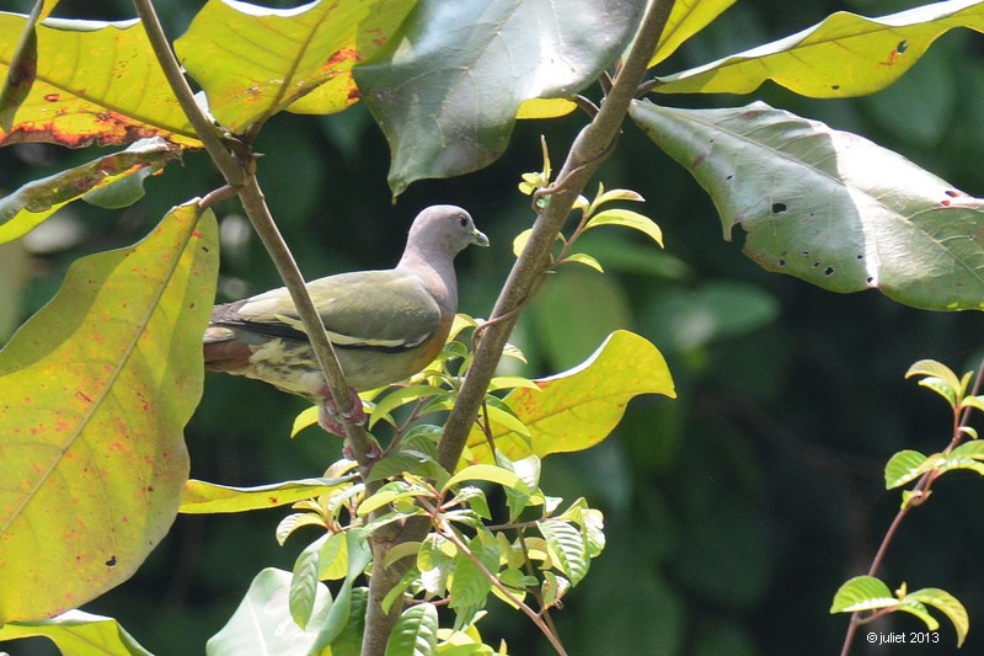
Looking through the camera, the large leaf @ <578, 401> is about 168 centimetres away.
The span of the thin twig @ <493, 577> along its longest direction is 16 centimetres.
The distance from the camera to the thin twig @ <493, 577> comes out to 140 centimetres.
